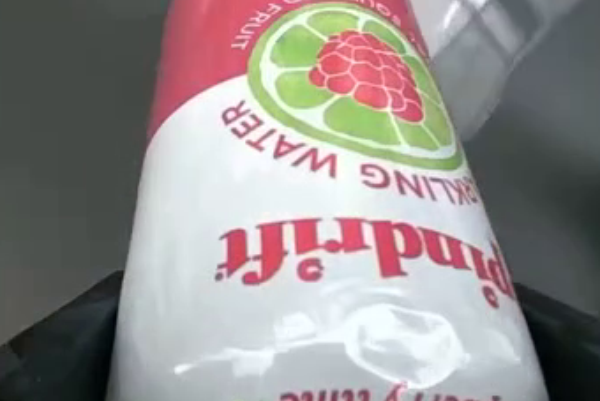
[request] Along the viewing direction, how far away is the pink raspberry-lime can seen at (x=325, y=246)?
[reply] 2.7 inches
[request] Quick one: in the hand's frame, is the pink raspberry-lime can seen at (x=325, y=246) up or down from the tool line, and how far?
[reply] 1.0 inches up
